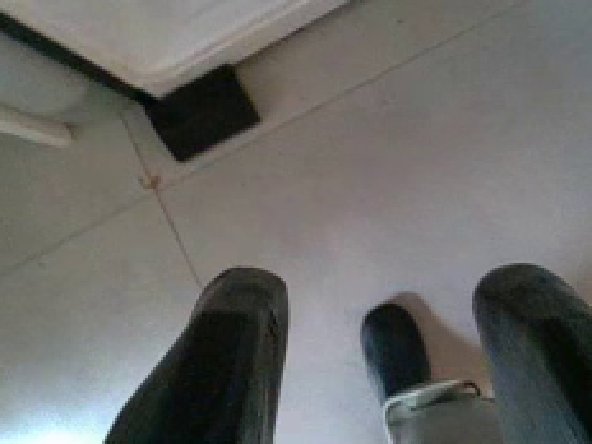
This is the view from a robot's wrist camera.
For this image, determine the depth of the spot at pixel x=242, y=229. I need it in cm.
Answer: I'd estimate 67.6 centimeters.
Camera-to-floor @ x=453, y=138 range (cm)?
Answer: The camera is 63.0 centimeters from the floor @ x=453, y=138.
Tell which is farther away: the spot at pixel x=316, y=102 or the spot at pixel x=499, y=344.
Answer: The spot at pixel x=316, y=102, by depth.
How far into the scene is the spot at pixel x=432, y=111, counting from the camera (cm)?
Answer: I'd estimate 63.6 centimeters.
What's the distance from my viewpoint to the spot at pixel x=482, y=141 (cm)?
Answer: Its depth is about 62.4 centimeters.
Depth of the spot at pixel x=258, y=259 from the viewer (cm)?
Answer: That's 67.1 centimeters.
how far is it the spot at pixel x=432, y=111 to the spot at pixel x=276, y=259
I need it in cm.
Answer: It's about 25.3 centimeters.
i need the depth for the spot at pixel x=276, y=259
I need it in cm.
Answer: I'd say 66.8 centimeters.
